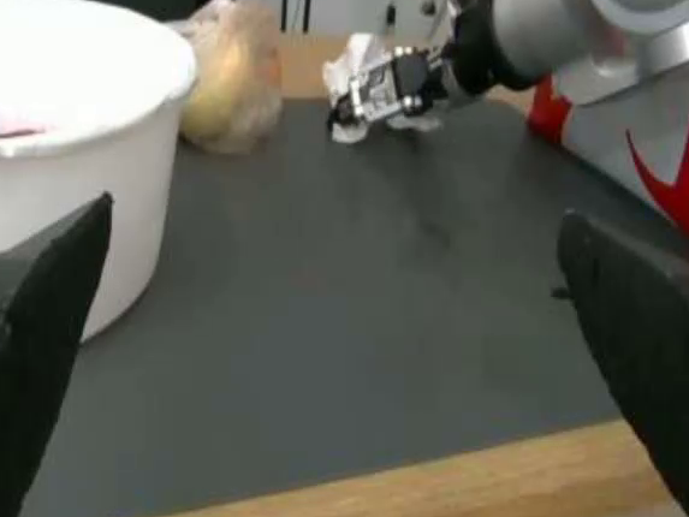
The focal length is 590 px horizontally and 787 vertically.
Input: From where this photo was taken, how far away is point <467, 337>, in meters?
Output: 0.338 meters
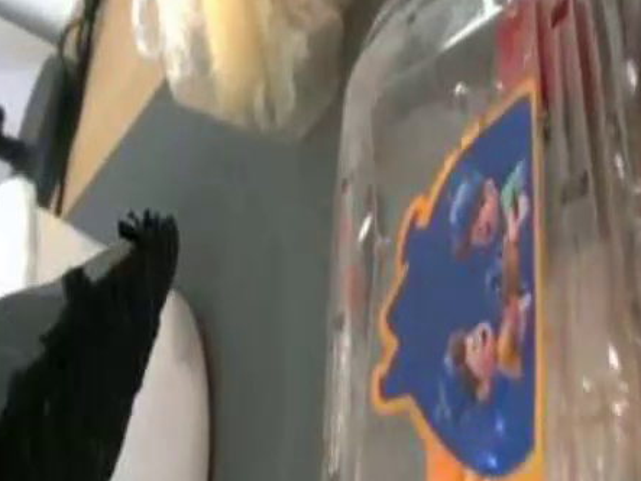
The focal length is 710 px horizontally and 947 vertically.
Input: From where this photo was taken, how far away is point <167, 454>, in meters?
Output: 0.301 meters
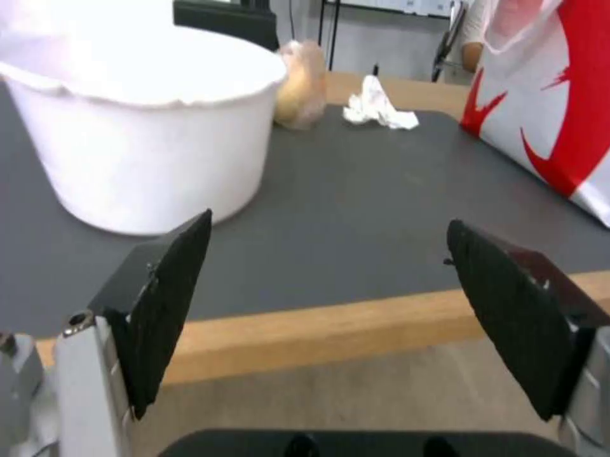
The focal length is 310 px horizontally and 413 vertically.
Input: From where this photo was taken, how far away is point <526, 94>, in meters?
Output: 0.416 meters
